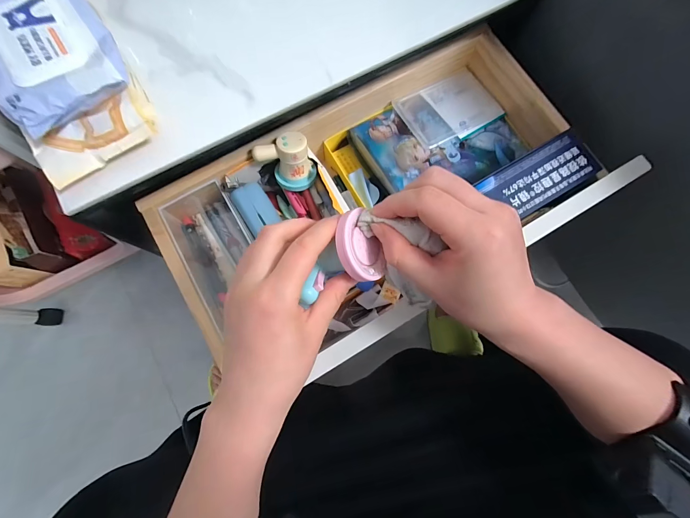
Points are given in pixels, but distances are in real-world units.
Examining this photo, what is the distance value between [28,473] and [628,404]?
0.988m

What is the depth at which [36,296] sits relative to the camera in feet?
1.939

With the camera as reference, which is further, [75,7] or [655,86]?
[655,86]

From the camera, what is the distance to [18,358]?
69.8 cm

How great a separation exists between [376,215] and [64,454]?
0.853 metres

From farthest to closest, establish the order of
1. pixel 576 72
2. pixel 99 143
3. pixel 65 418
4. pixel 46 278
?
pixel 65 418 → pixel 46 278 → pixel 576 72 → pixel 99 143

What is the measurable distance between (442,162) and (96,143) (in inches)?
14.46

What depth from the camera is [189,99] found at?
30.6 cm

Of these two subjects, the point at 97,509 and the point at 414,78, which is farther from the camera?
the point at 414,78

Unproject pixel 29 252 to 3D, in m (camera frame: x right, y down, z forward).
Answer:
(-0.562, -0.012, 0.547)

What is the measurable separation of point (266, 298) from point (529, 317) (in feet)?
0.527

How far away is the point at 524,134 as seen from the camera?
41.0cm

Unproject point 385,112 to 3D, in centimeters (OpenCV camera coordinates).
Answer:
(5.5, -20.0, 42.0)

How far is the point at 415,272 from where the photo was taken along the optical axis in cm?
19.6

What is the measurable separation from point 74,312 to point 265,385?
2.530 feet

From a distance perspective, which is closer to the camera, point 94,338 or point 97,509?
point 97,509

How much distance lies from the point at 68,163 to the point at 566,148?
0.500 m

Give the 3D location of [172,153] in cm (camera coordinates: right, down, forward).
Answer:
(-17.1, -10.5, 30.6)

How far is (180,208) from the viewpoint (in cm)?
38.8

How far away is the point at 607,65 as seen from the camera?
0.331 meters

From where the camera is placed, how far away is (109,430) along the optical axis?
0.655 metres

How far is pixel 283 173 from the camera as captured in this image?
0.377m

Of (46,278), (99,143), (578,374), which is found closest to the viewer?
(578,374)
